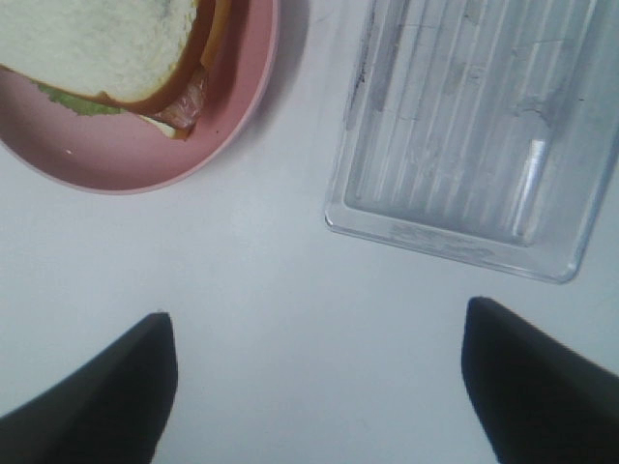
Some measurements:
Relative to my fingers, the plate at (117, 154) is on my left.
